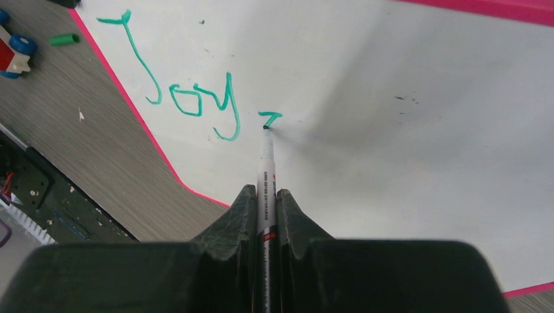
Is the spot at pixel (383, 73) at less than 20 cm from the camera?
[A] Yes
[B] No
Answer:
[A]
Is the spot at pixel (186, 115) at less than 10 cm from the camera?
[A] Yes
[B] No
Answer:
[B]
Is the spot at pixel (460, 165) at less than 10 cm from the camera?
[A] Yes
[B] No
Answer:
[B]
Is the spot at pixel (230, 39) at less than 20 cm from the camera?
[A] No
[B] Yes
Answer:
[B]
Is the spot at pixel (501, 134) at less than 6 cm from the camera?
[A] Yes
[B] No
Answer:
[B]
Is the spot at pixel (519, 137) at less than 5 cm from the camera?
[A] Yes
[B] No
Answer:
[B]
